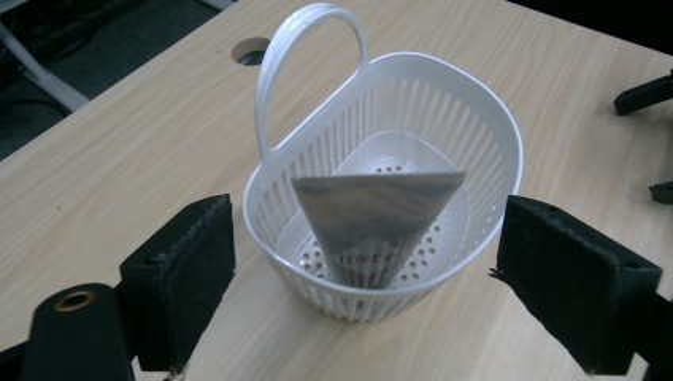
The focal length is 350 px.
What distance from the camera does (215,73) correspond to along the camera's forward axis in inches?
14.31

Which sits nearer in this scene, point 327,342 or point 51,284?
point 327,342

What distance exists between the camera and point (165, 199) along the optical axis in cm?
28.5

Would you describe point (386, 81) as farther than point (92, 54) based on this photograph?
No

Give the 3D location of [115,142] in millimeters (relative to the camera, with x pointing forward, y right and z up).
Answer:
(318, -206, 45)

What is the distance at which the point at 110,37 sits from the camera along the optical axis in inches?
57.34

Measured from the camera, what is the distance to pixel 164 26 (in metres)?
1.485

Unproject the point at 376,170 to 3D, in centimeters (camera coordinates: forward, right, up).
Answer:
(29.2, 3.4, 1.7)

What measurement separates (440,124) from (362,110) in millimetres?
57

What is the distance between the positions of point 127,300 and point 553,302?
3.57 inches

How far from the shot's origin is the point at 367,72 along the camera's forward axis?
0.709ft

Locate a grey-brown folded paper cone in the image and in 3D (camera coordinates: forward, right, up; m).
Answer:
(378, 218), at (0.137, 0.017, -0.011)

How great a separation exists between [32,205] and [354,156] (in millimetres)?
270

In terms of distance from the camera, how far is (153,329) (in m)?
0.066

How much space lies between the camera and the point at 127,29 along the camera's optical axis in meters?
1.479

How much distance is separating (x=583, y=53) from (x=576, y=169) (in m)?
0.164

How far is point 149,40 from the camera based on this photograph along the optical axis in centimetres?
143.8

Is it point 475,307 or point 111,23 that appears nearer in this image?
point 475,307

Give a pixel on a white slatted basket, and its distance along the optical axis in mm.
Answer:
(397, 183), 122 mm
